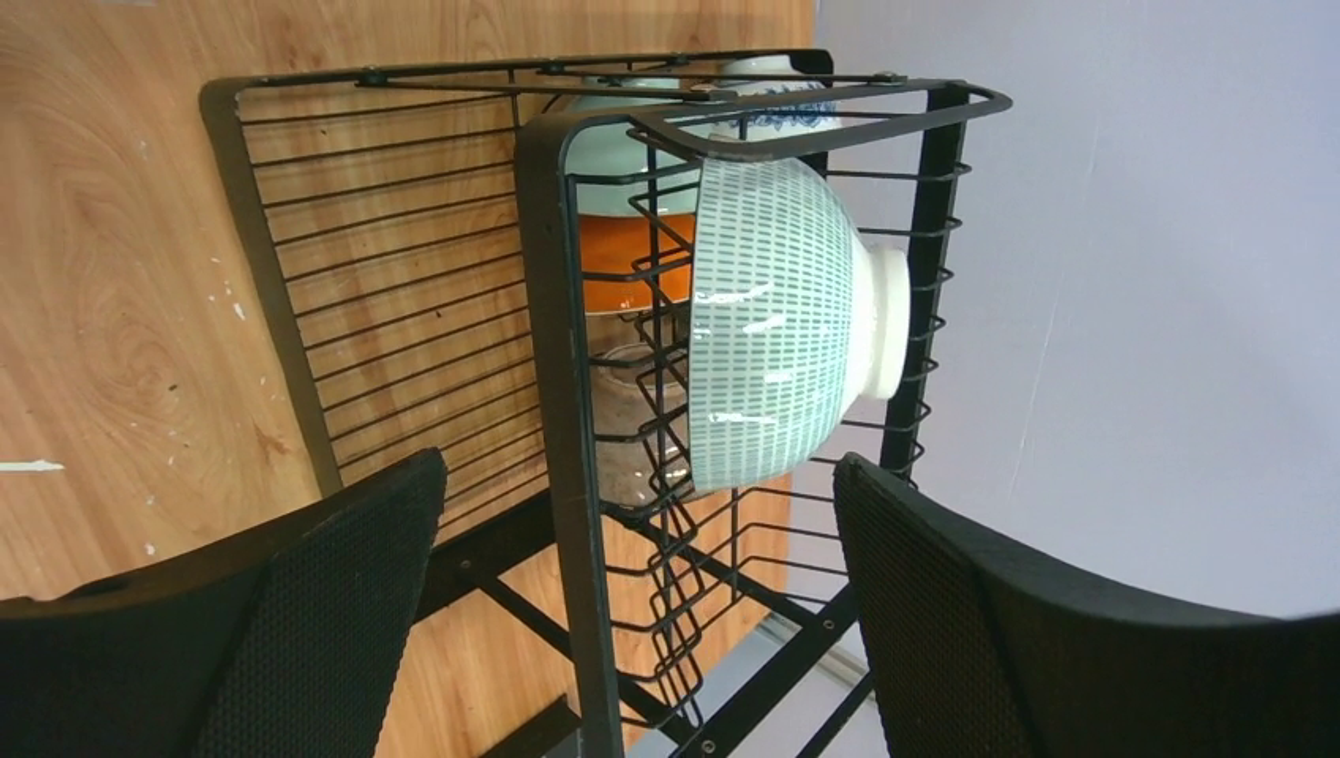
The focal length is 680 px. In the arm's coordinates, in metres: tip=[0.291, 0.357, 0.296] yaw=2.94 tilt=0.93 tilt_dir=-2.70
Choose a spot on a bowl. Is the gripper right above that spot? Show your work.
Bowl: pixel (801, 296)
Where the gripper would land: (275, 295)
Error right in the image ≈ 0.068 m
Error up in the image ≈ 0.025 m
Image right, in the arm's axes = (cos(yaw), sin(yaw)) = (cos(2.94), sin(2.94)) = (-0.980, 0.200)
Image up, in the arm's axes = (-sin(yaw), cos(yaw)) = (-0.200, -0.980)
Move = error right × image right + error up × image up = 0.068 × (-0.980, 0.200) + 0.025 × (-0.200, -0.980) = (-0.072, -0.011) m
New position = tip + move = (0.291, 0.357) + (-0.072, -0.011) = (0.219, 0.346) m
Length of the move = √((-0.072)² + (-0.011)²) = 0.073 m
Lined up (within 0.02 m)? 0.073 ≥ 0.02, so no
